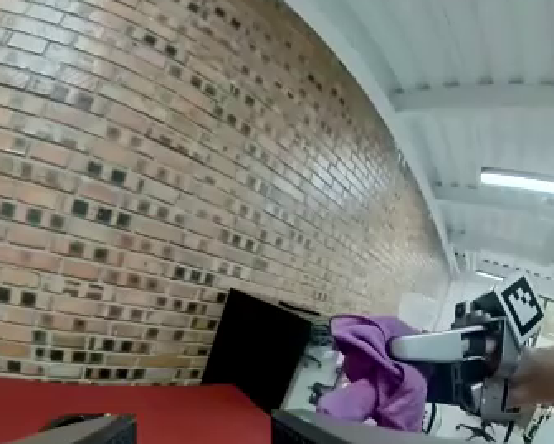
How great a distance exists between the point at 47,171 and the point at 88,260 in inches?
11.48

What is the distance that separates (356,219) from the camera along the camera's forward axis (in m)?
1.723

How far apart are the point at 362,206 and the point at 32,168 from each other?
5.844 feet

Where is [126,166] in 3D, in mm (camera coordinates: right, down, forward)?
(-443, -191, 681)

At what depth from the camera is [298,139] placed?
1.247m

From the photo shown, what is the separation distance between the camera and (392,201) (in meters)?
2.195

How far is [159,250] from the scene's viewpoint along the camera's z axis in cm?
76.6

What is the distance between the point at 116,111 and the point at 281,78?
2.537 ft

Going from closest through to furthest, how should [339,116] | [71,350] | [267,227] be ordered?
1. [71,350]
2. [267,227]
3. [339,116]

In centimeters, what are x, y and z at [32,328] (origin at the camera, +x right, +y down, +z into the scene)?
(-70.4, 28.3, 45.1)

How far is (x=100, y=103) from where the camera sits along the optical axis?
0.616 metres

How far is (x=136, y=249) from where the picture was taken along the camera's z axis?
27.90 inches

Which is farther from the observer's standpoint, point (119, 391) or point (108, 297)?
point (108, 297)

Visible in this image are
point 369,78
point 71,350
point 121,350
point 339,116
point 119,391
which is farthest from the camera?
point 369,78

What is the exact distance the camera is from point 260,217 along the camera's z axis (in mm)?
1093

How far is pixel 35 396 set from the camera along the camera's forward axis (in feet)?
0.859

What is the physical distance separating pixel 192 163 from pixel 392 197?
1836 mm

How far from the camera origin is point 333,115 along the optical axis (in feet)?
4.787

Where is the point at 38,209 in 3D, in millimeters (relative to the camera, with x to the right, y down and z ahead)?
(-633, -74, 494)

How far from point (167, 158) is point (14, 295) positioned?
64.9cm

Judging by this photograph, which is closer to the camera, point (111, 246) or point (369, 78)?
point (111, 246)

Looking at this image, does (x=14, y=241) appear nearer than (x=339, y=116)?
Yes

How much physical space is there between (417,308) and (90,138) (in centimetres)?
188.1
